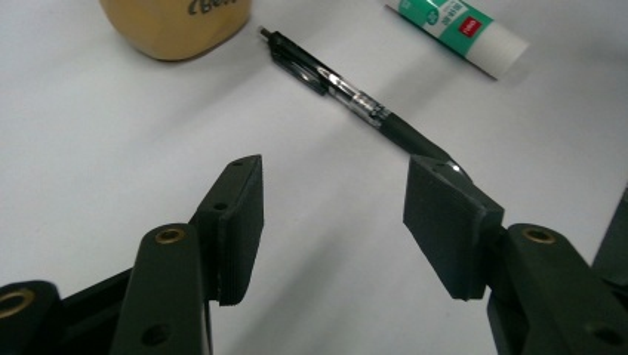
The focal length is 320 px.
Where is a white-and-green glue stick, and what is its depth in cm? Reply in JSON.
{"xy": [462, 28], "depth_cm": 19.7}
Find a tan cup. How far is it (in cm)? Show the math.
Location: (174, 28)
Endpoints: (117, 30), (237, 30)
Size in pixels = 237 − 117 = 120 px
True size ≈ 6.4 cm
Distance = focal length × true size / size in pixels = 320 × 6.4 / 120 = 17.1 cm
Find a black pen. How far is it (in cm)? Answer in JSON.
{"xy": [323, 80], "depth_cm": 18.2}
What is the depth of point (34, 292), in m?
0.06
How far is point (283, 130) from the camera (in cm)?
17.2
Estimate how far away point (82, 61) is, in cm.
18.0
